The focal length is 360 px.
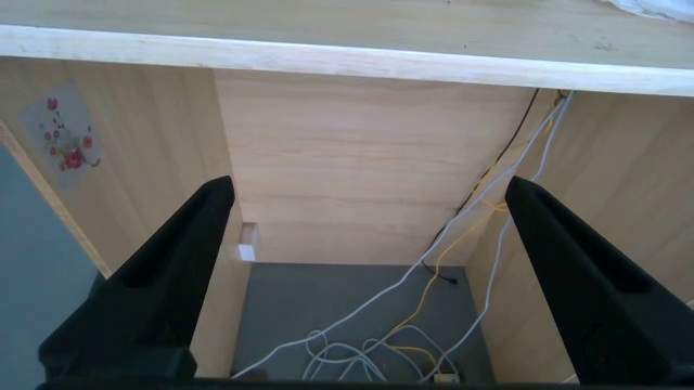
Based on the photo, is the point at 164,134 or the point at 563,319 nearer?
the point at 563,319

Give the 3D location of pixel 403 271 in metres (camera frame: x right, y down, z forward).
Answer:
(0.186, 0.204, 1.135)

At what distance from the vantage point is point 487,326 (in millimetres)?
1019

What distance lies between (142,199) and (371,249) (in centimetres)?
76.1

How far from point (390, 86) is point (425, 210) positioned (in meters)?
0.396

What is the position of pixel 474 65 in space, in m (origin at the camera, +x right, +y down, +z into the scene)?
(0.082, -0.089, 0.225)

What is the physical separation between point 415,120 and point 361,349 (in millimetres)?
628

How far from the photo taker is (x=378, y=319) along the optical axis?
3.410 ft

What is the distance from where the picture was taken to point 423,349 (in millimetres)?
1002

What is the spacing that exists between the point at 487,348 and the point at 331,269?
502 mm

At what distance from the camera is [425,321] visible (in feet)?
3.434

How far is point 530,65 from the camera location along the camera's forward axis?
0.737 feet

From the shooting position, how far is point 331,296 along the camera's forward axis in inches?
41.97

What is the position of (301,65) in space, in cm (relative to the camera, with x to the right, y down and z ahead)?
(-2.7, -8.8, 22.2)

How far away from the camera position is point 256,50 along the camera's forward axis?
0.214 m

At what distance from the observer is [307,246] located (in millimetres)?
1074

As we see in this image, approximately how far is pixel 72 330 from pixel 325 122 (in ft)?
2.313

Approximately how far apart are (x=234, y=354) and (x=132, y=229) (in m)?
0.666

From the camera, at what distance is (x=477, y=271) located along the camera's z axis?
107.2cm

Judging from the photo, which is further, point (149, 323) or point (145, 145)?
point (145, 145)

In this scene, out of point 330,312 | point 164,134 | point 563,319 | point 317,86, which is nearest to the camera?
point 563,319

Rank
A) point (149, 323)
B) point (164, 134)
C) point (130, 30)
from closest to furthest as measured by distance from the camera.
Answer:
1. point (149, 323)
2. point (130, 30)
3. point (164, 134)

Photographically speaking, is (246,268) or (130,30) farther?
(246,268)
